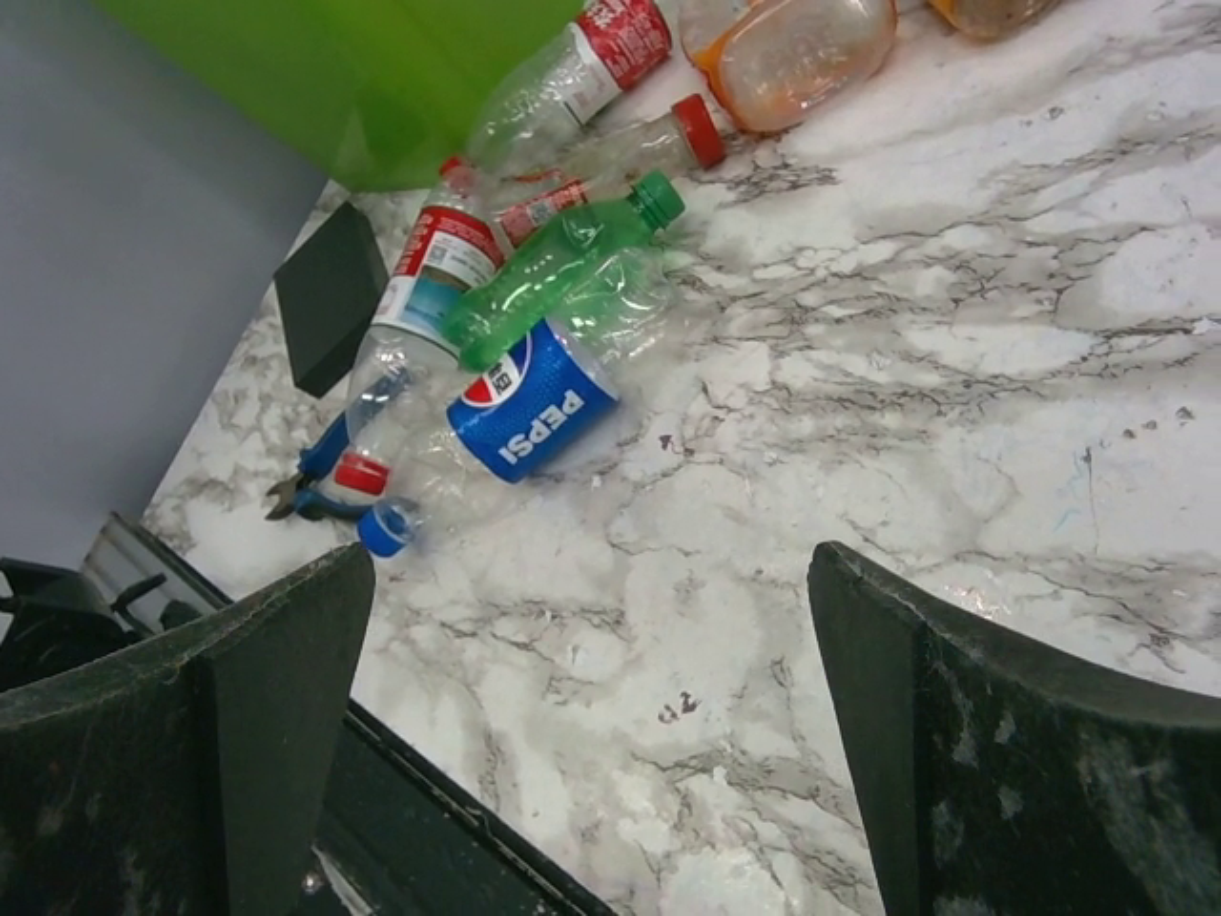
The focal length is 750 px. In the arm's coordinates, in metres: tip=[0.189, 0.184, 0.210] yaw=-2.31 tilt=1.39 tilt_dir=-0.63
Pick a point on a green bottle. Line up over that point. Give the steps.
Green bottle: pixel (569, 249)
Where the gripper would land: (863, 711)
Offset right in the picture ≈ -0.107 m
Offset up in the picture ≈ 0.253 m
Picture right, in the arm's axes = (cos(yaw), sin(yaw)) = (cos(-2.31), sin(-2.31)) = (-0.674, -0.739)
Picture up, in the arm's axes = (-sin(yaw), cos(yaw)) = (0.739, -0.674)
Move = offset right * picture right + offset up * picture up = -0.107 * (-0.674, -0.739) + 0.253 * (0.739, -0.674) = (0.259, -0.091) m
New position = tip + move = (0.189, 0.184) + (0.259, -0.091) = (0.448, 0.093) m
Distance to move = sqrt(0.259^2 + (-0.091)^2) = 0.275 m
Lined up already (within 0.02 m)? 0.275 >= 0.02, so no
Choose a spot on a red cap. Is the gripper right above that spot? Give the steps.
Red cap: pixel (701, 134)
Where the gripper would land: (863, 711)
Offset right in the picture ≈ -0.030 m
Offset up in the picture ≈ 0.321 m
Picture right, in the arm's axes = (cos(yaw), sin(yaw)) = (cos(-2.31), sin(-2.31)) = (-0.674, -0.739)
Picture up, in the arm's axes = (-sin(yaw), cos(yaw)) = (0.739, -0.674)
Move = offset right * picture right + offset up * picture up = -0.030 * (-0.674, -0.739) + 0.321 * (0.739, -0.674) = (0.257, -0.194) m
New position = tip + move = (0.189, 0.184) + (0.257, -0.194) = (0.446, -0.010) m
Distance to move = sqrt(0.257^2 + (-0.194)^2) = 0.322 m
Lined up (within 0.02 m)? 0.322 >= 0.02, so no
